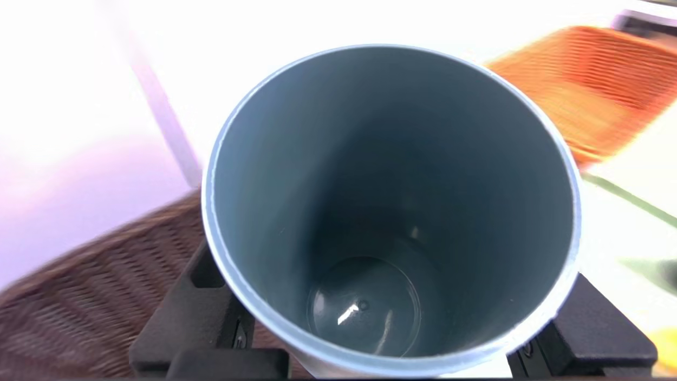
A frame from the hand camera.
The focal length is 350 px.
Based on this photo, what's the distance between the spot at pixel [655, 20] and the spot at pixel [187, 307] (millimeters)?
919 mm
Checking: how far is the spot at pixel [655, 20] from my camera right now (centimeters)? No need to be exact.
66 cm
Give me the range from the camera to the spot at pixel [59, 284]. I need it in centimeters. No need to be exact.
27 cm
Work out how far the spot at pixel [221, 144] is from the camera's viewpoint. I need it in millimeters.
76 mm
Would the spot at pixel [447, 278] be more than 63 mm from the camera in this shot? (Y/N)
Y
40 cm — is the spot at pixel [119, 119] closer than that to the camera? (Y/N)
Y
